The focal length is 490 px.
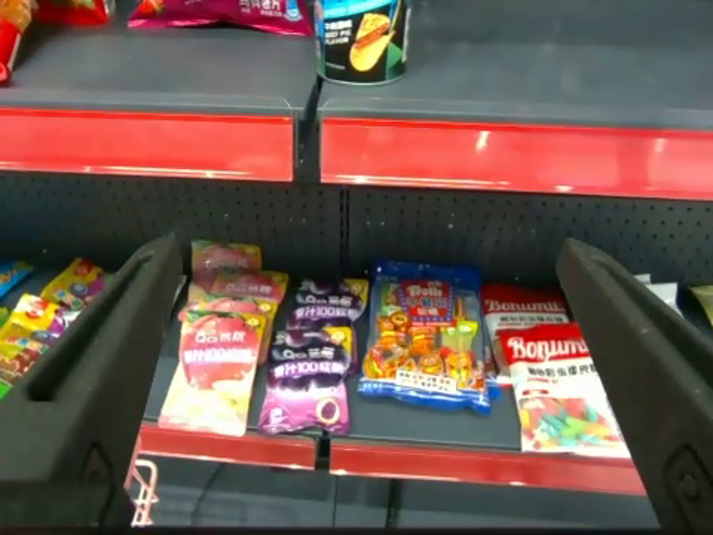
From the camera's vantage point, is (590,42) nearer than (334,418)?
Yes

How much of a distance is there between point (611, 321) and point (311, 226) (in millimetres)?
639

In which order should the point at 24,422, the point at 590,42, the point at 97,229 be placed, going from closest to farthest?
the point at 24,422
the point at 590,42
the point at 97,229

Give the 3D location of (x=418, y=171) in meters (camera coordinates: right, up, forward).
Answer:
(0.038, 0.059, 0.298)

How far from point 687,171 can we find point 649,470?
0.260 m

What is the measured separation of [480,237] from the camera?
728 mm

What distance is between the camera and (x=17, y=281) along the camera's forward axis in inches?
29.88

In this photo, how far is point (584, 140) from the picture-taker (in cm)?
28.6

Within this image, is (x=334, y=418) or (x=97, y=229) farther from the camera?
(x=97, y=229)

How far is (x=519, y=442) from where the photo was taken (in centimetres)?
57.4

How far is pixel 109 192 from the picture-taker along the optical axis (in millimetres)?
705

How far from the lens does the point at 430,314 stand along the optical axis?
26.47 inches

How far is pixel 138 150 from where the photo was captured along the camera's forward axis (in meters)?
0.307

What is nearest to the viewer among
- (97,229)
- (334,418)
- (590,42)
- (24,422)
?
(24,422)

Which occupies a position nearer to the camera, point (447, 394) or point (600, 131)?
point (600, 131)

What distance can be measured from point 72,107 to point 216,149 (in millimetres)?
99

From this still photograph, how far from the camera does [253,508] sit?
888mm

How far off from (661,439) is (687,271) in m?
0.810

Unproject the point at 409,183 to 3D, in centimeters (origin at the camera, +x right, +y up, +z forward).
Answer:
(3.3, 5.2, 30.1)

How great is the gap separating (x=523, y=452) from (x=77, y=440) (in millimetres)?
579

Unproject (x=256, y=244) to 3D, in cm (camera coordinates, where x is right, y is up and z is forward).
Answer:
(-15.8, 3.6, 75.8)

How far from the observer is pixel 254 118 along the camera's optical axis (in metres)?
0.294

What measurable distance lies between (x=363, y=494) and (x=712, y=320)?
0.652 m
